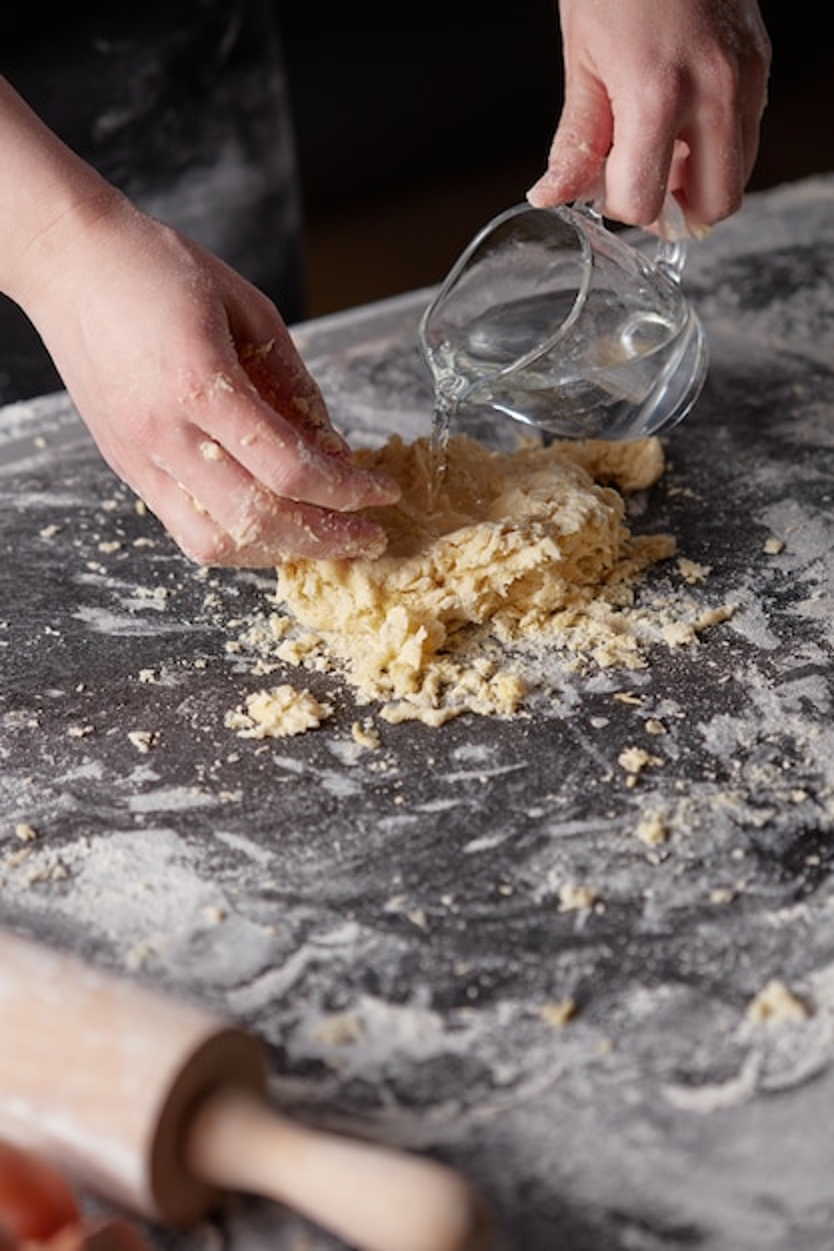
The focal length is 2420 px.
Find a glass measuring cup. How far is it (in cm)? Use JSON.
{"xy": [567, 328], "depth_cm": 84.5}
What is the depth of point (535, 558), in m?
0.877
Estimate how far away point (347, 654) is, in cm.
88.3
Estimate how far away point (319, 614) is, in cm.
89.2
